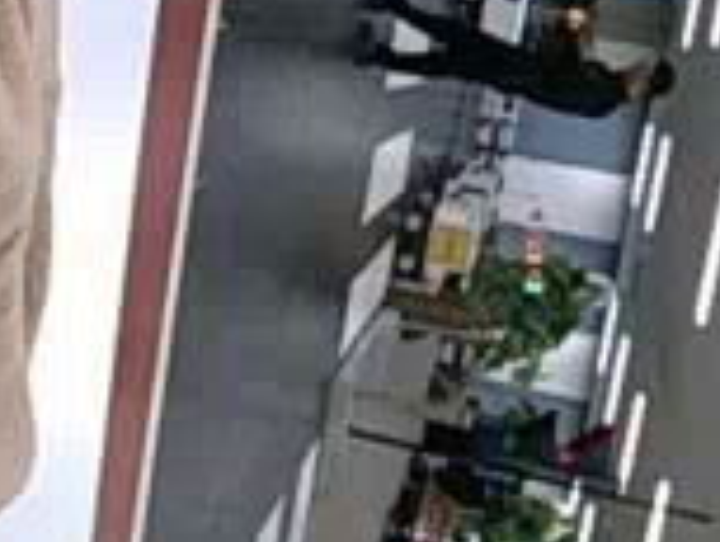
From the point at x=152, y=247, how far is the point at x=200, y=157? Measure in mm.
Approximately 410 mm.
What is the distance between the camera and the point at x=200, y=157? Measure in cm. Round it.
Approximately 331 cm.
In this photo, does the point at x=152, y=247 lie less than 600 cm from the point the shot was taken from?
Yes.
